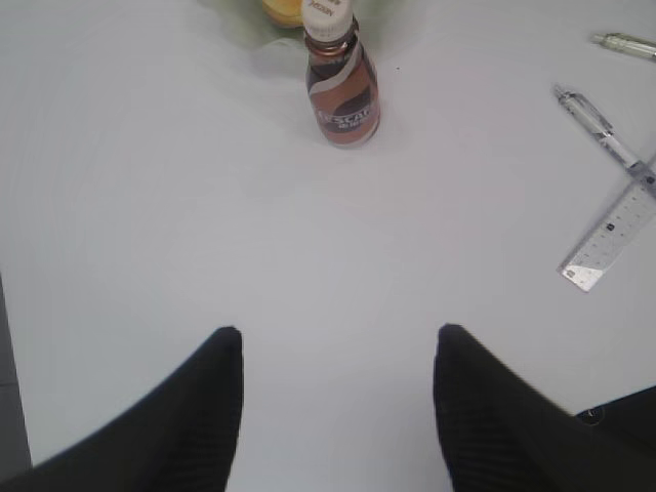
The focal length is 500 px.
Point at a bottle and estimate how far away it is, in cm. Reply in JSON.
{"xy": [342, 84], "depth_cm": 37.1}
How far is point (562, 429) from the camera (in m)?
0.076
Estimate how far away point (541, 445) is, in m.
0.071
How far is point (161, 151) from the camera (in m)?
0.496
